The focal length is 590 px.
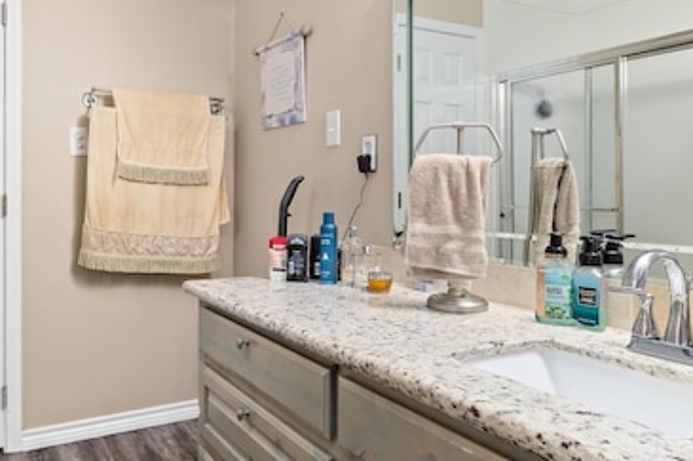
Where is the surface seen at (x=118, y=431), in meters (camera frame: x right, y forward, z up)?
(-1.07, 2.70, -0.94)

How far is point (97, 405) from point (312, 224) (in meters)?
1.35

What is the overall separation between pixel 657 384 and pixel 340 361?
1.71 ft

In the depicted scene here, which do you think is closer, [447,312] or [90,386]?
[447,312]

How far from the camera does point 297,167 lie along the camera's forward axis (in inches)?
96.3

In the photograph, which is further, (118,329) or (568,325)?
(118,329)

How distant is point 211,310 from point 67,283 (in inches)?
49.0

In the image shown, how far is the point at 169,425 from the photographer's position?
111 inches

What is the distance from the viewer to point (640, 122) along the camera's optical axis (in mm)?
1334

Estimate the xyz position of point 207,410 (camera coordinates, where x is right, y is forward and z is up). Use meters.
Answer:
(-0.41, 1.71, -0.53)

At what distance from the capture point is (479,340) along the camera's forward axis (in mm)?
1203

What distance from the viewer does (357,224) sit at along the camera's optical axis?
2102 mm

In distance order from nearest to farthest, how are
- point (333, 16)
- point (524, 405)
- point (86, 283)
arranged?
point (524, 405), point (333, 16), point (86, 283)

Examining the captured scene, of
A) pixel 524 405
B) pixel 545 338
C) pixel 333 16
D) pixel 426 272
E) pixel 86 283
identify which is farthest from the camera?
pixel 86 283

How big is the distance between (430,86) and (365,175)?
396 mm

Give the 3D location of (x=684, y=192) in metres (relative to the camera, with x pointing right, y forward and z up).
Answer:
(0.66, 1.27, 0.08)

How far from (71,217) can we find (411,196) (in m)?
1.77

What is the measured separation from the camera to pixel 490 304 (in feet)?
5.30

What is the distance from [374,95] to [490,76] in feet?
1.50

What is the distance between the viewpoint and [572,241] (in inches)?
56.7

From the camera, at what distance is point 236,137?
2.96 metres

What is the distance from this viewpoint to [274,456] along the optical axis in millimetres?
1359
